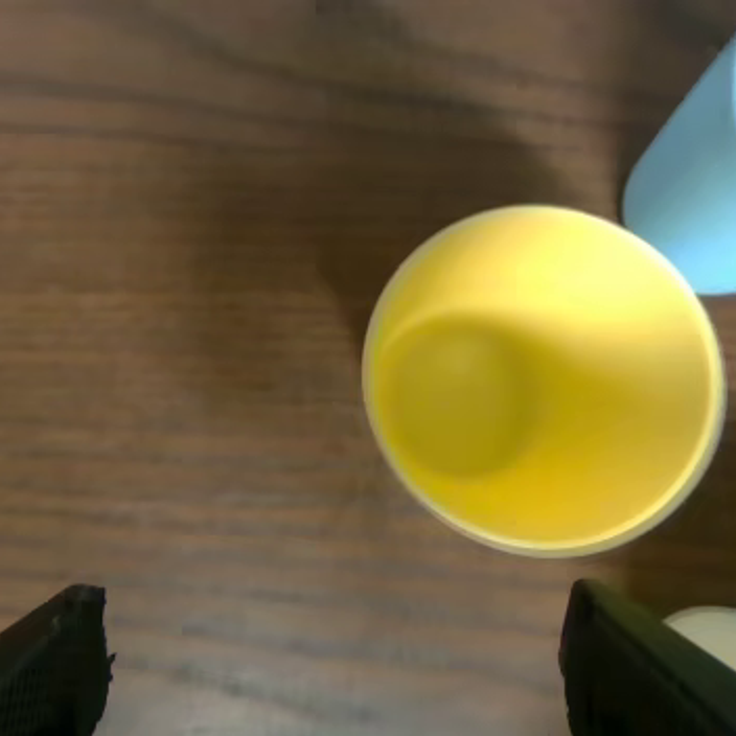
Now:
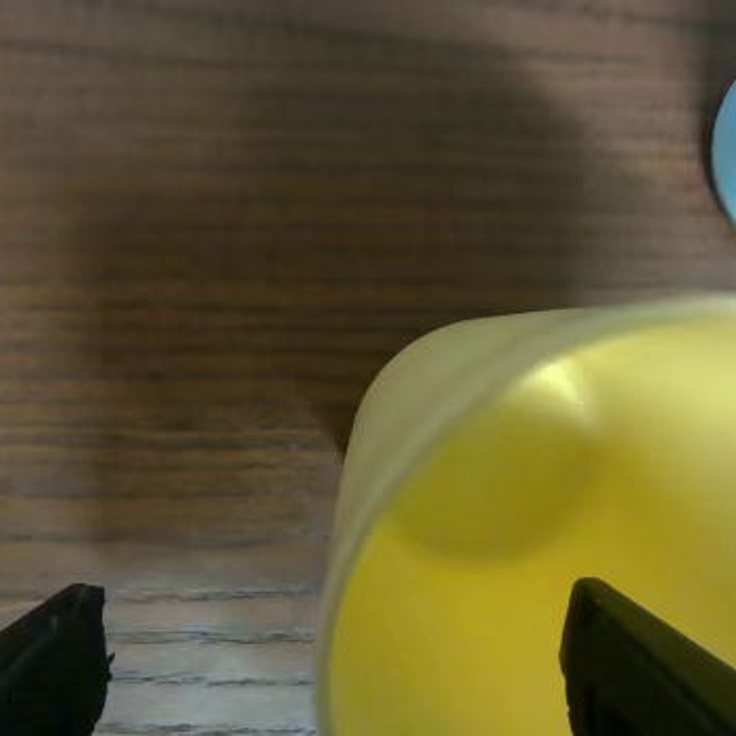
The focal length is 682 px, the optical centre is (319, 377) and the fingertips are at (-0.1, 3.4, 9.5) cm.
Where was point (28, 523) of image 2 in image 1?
[162, 449]
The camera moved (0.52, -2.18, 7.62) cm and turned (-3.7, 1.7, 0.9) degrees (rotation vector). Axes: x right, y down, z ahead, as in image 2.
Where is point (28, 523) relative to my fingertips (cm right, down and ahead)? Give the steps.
In image 1: (162, 449)
Lens distortion: small
Without the rotation = (162, 449) rotated by (3.7, -1.7, -0.9) degrees = (142, 408)
Parallax in y = 408 - 523 = -115 px
Pixels from centre = 408 - 377 = 31 px
Depth = (focal length * move down - pixels from centre * move ahead) / parallax = (682 * (-2.18) - 31 * 7.62) / (-115) = (-1486.76 - 236.22) / (-115) = -1722.98 / (-115) = 15.0 cm
Right of the camera = (x - centre x) * depth / focal length = (28 - 319) * 15.0 / 682 = -6.4 cm
Down from the camera = (y - centre y) * depth / focal length = (523 - 377) * 15.0 / 682 = 3.2 cm
From the fingertips = (right, down, depth) - fingertips = (-6.4, 3.2, 15.0) - (-0.1, 3.4, 9.5) = (-6.3, -0.2, 5.5) cm
Between the fingers? no
